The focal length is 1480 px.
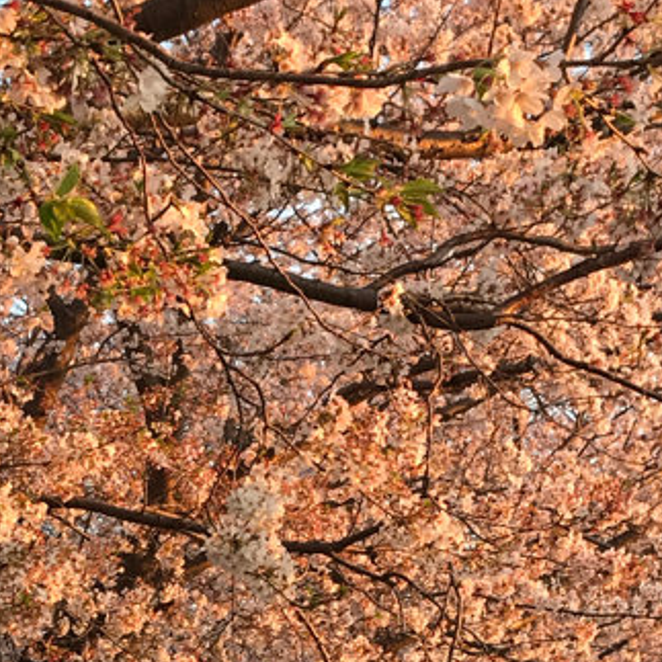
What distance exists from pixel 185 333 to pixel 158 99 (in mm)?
4841

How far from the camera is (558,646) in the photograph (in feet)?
33.4

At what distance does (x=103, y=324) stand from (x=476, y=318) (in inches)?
244

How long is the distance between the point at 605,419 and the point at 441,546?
4.64 metres

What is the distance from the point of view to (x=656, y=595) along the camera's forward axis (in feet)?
40.0

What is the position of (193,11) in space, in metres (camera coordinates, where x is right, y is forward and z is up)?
(-0.42, 4.57, 0.96)

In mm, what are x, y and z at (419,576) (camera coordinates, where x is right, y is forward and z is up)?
(524, 8752, -1461)

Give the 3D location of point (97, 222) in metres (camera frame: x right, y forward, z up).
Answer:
(-0.57, 3.62, 0.26)

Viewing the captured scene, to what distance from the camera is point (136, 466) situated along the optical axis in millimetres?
9642

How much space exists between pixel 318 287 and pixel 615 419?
7074 mm

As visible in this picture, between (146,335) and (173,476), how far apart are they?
136 centimetres

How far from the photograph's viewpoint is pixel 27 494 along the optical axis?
7.80m

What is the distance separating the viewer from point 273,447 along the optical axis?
7488 mm

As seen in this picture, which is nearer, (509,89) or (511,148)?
(509,89)

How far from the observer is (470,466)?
1081 centimetres

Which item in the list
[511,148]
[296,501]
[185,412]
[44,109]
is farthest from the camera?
[185,412]

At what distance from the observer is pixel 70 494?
26.9ft

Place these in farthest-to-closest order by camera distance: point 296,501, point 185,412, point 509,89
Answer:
point 185,412, point 296,501, point 509,89

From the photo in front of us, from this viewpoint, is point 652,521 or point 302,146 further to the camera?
point 652,521

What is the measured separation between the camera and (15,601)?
8.72m

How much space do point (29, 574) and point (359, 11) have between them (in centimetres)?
365

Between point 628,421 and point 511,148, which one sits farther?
point 628,421

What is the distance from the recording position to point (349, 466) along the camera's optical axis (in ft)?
23.3
